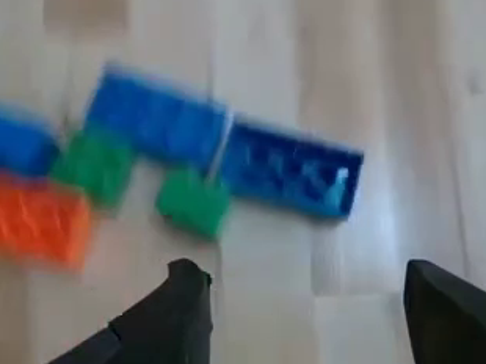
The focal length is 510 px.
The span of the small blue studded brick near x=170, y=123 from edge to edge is 0.034 m.
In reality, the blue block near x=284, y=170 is 0.033 m wide.
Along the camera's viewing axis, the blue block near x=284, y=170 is 0.239 m out.
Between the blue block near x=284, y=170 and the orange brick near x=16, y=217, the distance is 0.125 m.
